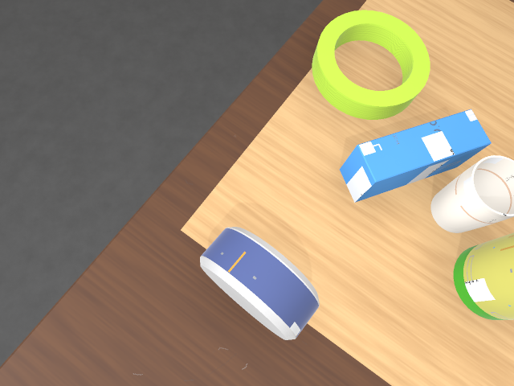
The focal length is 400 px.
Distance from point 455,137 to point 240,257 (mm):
204
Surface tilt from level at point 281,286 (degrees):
17
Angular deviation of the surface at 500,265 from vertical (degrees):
0
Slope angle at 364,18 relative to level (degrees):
0
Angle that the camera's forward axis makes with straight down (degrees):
20
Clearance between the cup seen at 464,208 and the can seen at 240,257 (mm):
135
